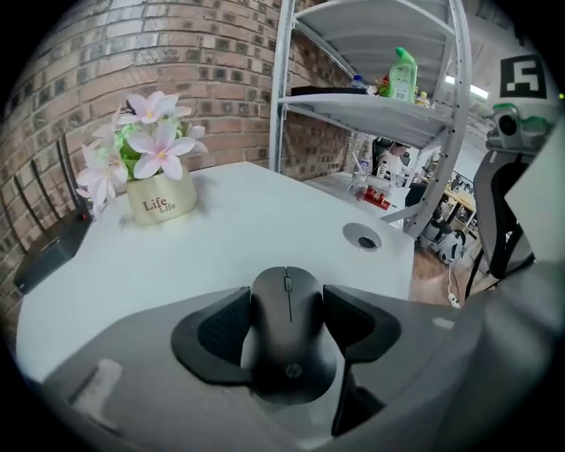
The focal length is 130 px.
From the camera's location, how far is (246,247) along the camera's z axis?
0.160 meters

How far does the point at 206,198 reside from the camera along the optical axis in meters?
0.250

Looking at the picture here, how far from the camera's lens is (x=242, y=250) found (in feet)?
0.512

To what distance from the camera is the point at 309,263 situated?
0.149 m

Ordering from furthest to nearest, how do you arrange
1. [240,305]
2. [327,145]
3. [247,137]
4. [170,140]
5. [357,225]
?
[327,145]
[247,137]
[357,225]
[170,140]
[240,305]

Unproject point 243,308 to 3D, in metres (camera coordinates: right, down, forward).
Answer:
(-0.027, 0.056, 0.074)

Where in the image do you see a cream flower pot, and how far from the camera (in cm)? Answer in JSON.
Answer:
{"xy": [161, 199], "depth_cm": 16.2}

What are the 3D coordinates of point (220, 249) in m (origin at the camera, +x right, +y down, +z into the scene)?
(-0.079, 0.034, 0.153)

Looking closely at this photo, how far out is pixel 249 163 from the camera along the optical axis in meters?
0.484

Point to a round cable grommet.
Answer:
[362, 236]

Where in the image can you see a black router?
[45,252]

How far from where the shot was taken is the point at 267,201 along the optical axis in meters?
0.255

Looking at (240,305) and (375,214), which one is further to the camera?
(375,214)

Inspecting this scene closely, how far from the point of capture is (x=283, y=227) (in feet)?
0.646

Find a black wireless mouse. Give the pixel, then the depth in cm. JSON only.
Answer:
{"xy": [289, 336], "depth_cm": 6.8}

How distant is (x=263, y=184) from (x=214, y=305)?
30.1cm

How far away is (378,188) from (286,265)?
0.948m

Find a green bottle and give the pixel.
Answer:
(403, 75)

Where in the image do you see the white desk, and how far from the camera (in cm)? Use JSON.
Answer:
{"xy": [247, 211], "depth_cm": 22.3}

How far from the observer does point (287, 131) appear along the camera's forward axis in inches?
23.11

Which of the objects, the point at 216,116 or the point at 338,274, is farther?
the point at 216,116

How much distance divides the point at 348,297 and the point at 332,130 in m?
1.077

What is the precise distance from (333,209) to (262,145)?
1.543 ft
